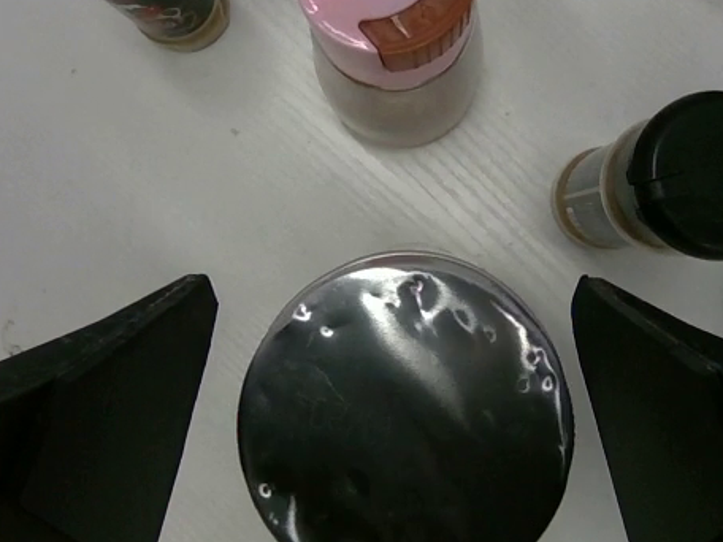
<question>how far left-right is the tiny dark-capped jar at (688, 186) relative to the hand
Use a full sentence.</question>
<answer>Seen from the wrist camera, the tiny dark-capped jar at (688, 186) is offset from the fingertips by 7.0 centimeters right.</answer>
<question>How far forward is the tiny dark-capped jar at (688, 186), measured from the fingertips along where the gripper points? Use a full sentence.</question>
<answer>The approach depth from the fingertips to the tiny dark-capped jar at (688, 186) is about 1.6 centimeters.</answer>
<question>How far forward along the tool axis does the pink-lidded jar at (387, 0) sit relative to the gripper's fingertips? Use a full sentence.</question>
<answer>Depth-wise, along the approach, the pink-lidded jar at (387, 0) lies in front of the fingers by 5.0 centimeters.</answer>
<question>distance from fingertips to the grey-capped jar at (403, 433)? Use a full sentence.</question>
<answer>The grey-capped jar at (403, 433) is located 5.2 centimeters from the end effector's fingertips.</answer>
